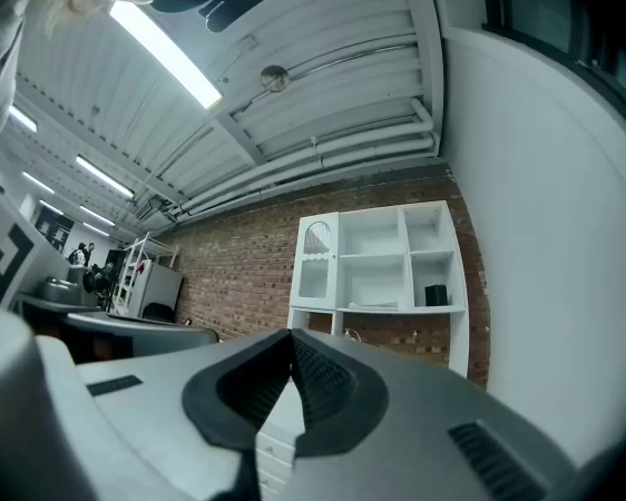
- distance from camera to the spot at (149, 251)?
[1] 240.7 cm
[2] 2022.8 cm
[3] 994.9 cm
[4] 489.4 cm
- [1]
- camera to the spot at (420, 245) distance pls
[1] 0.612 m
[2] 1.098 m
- [2]
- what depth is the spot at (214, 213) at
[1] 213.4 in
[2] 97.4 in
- [2]
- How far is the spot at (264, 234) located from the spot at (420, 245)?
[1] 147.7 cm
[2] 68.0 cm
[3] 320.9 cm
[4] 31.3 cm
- [1]
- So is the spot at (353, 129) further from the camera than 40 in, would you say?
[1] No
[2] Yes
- [2]
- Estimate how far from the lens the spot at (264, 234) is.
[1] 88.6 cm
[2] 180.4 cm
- [2]
